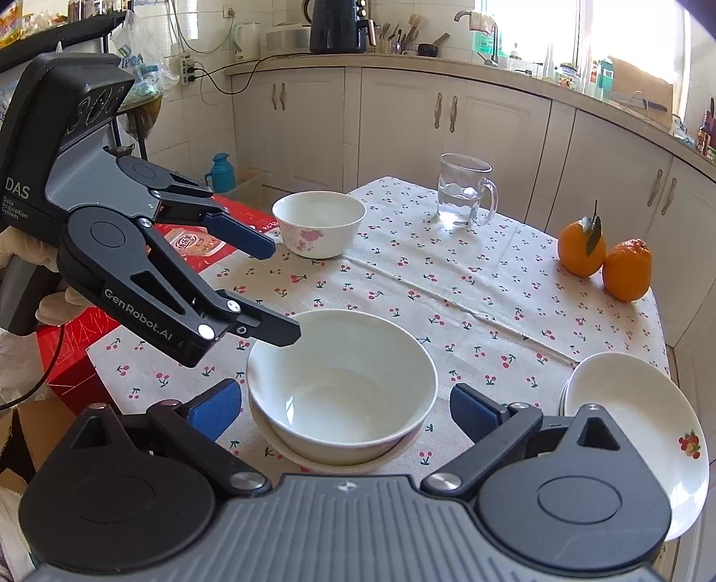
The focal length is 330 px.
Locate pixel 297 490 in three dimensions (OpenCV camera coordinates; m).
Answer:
(-0.009, 0.033, 0.053)

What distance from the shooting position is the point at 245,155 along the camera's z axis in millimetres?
1734

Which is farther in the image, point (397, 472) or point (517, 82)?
point (517, 82)

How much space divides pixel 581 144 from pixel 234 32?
66.85 inches

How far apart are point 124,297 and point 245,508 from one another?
0.099m

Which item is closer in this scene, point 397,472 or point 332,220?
point 397,472

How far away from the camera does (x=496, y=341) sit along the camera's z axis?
0.986 feet

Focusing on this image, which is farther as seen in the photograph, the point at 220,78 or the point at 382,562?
the point at 220,78

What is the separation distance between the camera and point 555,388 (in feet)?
0.838

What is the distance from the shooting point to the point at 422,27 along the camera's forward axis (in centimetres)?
118.8

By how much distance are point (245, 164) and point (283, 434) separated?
1.955m

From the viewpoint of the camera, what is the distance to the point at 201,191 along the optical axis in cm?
22.1

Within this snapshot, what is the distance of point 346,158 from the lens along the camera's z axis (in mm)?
1388

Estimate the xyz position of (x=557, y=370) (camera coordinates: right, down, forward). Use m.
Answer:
(0.203, 0.060, 0.272)

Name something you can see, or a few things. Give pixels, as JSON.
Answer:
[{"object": "pink-flowered white bowl", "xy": [319, 223]}]

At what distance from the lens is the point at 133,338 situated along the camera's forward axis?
283 millimetres

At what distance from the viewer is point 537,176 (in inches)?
37.59

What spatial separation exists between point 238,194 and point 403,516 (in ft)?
5.739
